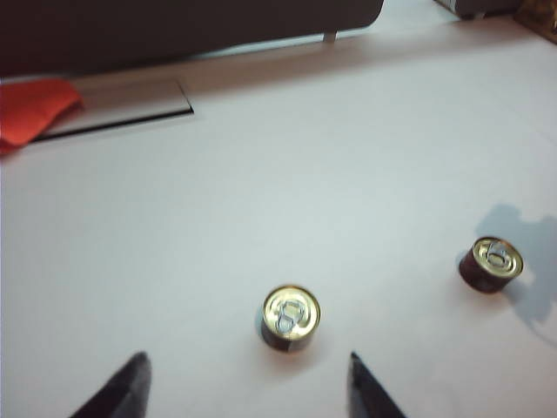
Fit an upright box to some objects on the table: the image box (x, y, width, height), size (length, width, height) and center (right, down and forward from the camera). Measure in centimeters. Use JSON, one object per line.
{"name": "small tin can", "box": [261, 285, 60, 67], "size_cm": [5.0, 4.6, 4.9], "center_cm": [0.9, 10.6, 36.8]}
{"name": "small tin can", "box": [460, 237, 63, 56], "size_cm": [5.4, 5.0, 3.6], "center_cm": [23.3, 6.5, 43.7]}

